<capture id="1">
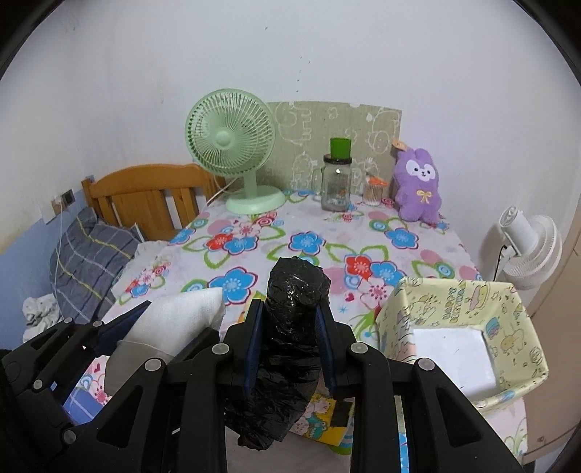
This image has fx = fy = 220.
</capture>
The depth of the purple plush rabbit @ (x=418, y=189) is 48.7 cm.
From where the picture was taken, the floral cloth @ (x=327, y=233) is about 48.0 cm away.
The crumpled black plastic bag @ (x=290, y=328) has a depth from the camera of 10.5 cm.
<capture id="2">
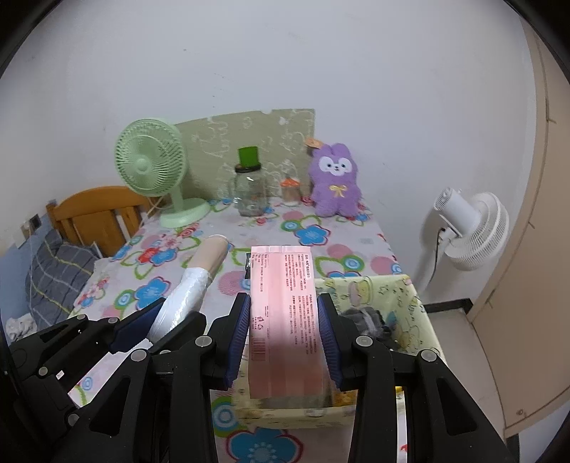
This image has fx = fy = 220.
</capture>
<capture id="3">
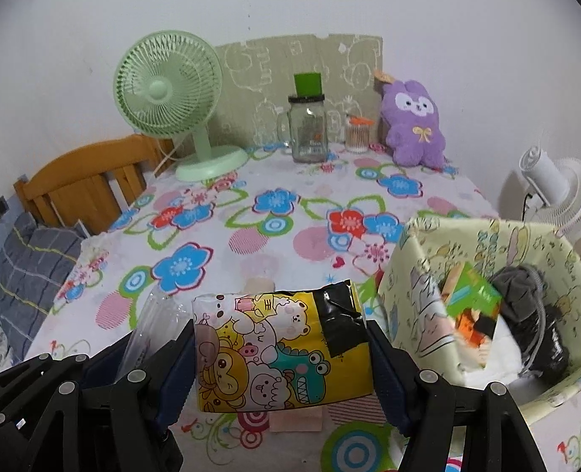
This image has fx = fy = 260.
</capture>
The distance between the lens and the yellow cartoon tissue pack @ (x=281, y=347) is 9.5 cm.
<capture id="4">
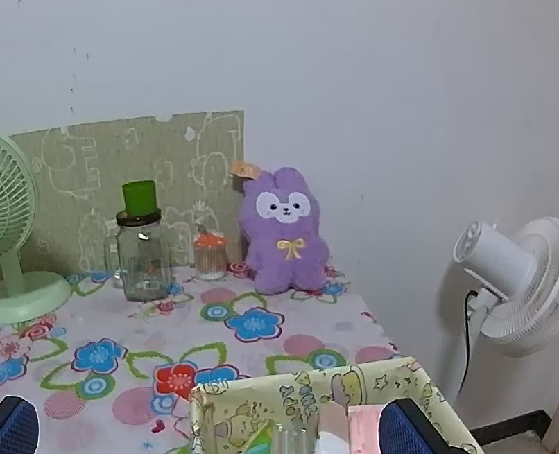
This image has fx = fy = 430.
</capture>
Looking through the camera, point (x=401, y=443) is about 9.8 cm away.
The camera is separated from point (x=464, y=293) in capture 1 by 20.8 cm.
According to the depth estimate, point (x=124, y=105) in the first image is 58.5 cm from the camera.
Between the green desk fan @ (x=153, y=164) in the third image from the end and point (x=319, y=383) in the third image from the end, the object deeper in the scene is the green desk fan @ (x=153, y=164) in the third image from the end.
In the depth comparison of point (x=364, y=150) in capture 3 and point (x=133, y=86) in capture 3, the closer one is point (x=133, y=86) in capture 3.
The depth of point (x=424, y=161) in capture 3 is 47.2 cm.
